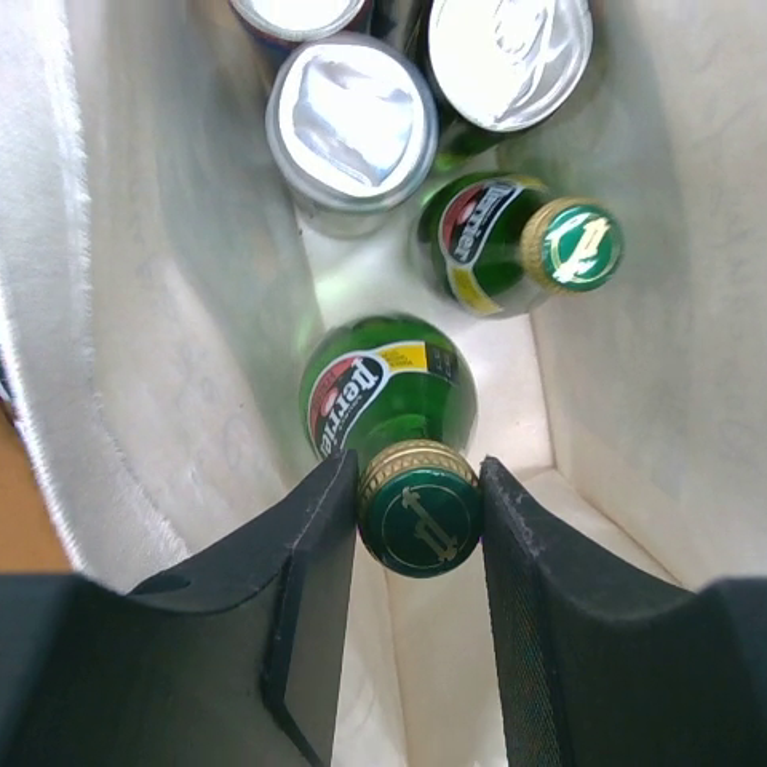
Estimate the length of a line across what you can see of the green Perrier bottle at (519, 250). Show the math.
True size ≈ 5.1 cm
Edge pixels: (519, 176), (519, 312)
Size in the image = 312 − 176 = 136 px
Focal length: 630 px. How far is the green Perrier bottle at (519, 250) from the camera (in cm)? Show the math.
Distance from the camera = focal length × true size ÷ size in the image = 630 × 5.1 ÷ 136 = 23.6 cm
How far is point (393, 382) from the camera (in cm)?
18.4
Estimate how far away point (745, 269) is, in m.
0.182
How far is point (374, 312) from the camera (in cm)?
35.9
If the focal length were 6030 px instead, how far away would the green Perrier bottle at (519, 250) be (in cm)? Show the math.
Distance from the camera = focal length × true size ÷ size in the image = 6030 × 5.1 ÷ 136 = 226.1 cm
